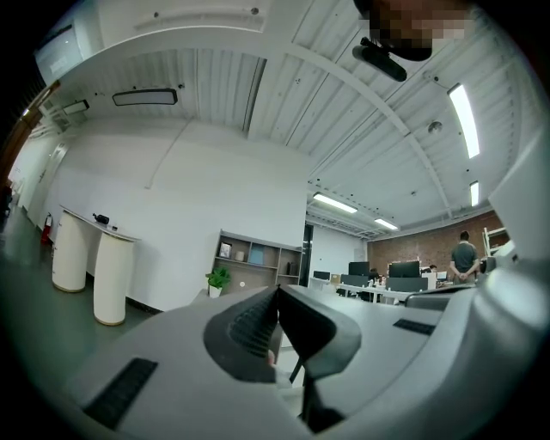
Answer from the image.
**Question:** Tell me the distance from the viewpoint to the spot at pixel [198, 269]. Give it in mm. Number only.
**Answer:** 1130

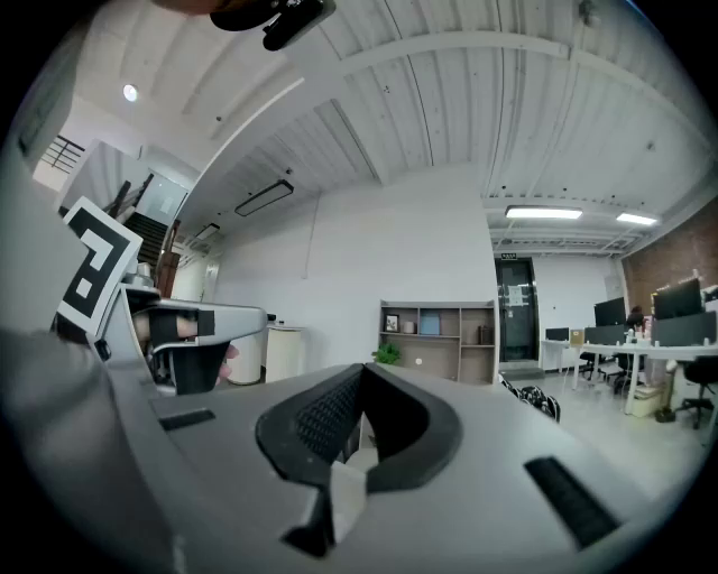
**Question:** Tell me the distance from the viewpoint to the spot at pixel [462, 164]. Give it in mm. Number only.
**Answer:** 1501

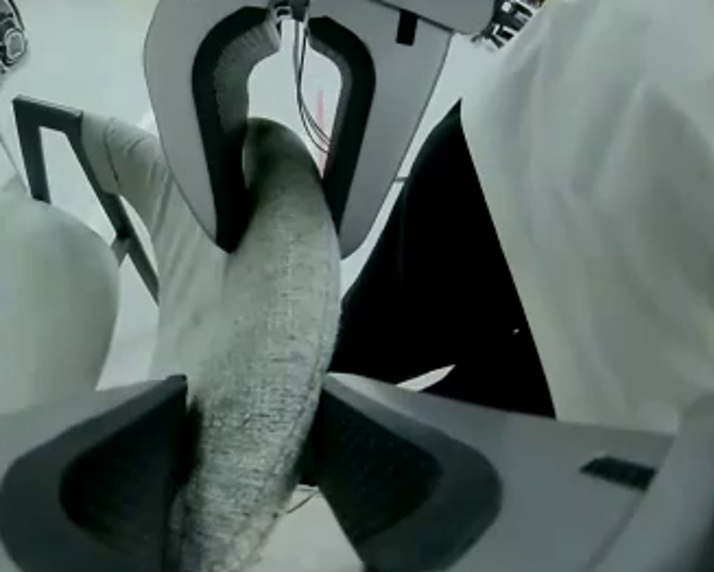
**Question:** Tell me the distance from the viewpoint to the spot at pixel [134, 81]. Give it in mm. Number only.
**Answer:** 1089

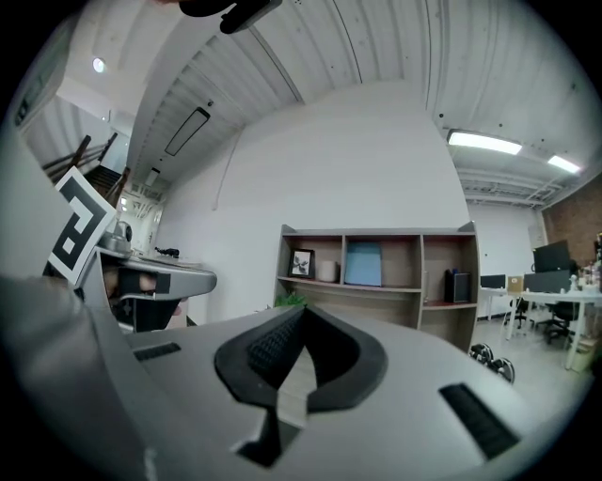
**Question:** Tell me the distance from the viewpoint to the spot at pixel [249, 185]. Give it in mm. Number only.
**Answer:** 1151

